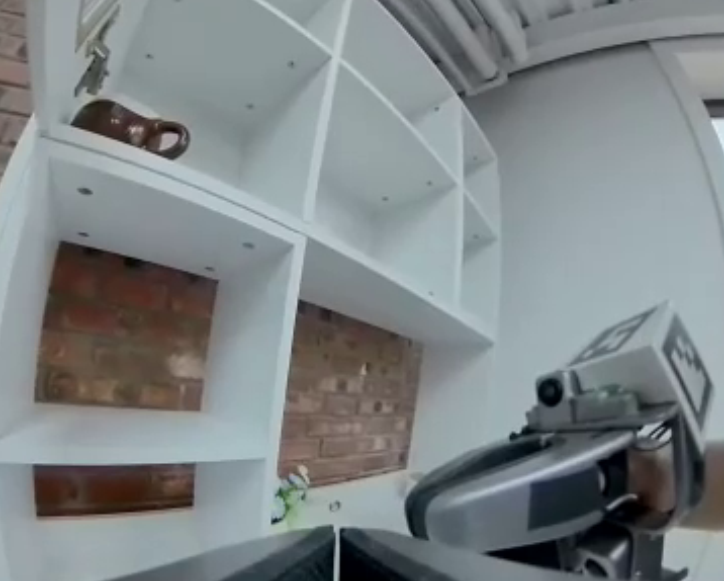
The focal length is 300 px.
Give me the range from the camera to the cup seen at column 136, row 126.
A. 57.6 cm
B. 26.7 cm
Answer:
B
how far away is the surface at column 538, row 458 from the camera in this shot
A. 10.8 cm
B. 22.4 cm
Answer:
A
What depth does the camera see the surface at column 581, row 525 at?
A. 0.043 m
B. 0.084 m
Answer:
B
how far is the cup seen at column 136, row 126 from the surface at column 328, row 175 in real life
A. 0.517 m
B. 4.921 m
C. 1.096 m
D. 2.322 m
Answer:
A
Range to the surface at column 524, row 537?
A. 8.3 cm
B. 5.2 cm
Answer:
A
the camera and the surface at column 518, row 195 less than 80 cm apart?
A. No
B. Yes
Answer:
A
